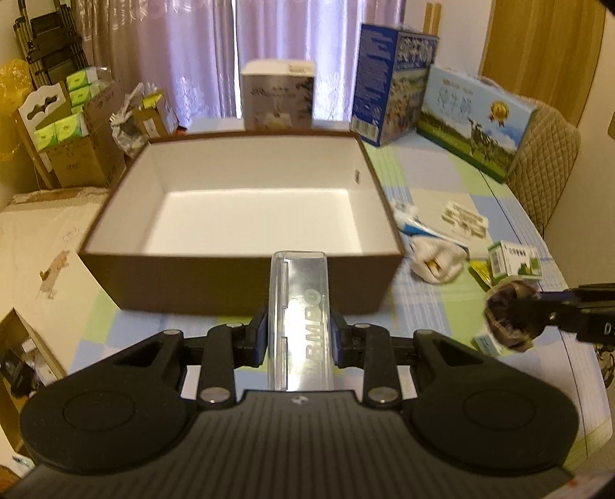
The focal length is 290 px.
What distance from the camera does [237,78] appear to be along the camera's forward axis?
1301 millimetres

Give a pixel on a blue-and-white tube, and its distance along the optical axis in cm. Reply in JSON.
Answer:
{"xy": [423, 227], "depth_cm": 40.1}

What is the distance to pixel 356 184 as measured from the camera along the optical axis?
16.69 inches

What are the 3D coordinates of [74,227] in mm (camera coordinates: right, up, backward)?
(-792, 54, -782)

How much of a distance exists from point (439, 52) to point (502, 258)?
0.849 m

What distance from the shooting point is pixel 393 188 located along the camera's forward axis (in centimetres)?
50.4

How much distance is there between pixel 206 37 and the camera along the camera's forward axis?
45.09 inches

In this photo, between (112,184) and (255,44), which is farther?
(255,44)

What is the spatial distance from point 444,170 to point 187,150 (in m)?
0.516

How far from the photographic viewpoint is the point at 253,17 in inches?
42.54

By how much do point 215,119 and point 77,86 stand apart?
2.953 feet

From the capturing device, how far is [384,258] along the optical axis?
0.251 metres

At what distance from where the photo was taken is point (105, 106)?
0.878m

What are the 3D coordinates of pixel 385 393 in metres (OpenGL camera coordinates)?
(0.021, -0.036, -0.061)

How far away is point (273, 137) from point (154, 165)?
20.3cm

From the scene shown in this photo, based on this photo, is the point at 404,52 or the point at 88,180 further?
the point at 88,180

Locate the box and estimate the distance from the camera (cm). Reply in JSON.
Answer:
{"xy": [246, 200], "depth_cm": 46.3}

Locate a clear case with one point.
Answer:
(300, 307)

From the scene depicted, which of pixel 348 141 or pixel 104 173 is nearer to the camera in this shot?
pixel 348 141

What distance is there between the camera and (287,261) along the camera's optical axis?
0.151 m

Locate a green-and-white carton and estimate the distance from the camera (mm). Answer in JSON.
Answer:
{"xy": [516, 261], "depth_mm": 329}
